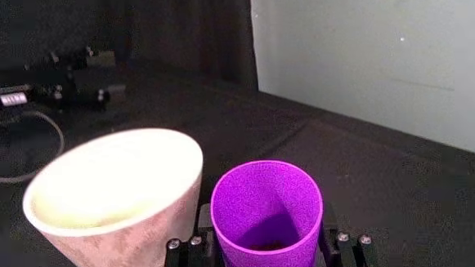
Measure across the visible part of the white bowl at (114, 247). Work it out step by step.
Real span ≈ 12.9 cm
Opposite edges: (68, 258), (180, 132)
Span in the image = √((180 - 68)² + (258 - 132)²) = 169 px
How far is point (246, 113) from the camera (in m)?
0.494
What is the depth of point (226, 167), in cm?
37.2
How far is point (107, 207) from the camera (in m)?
0.303
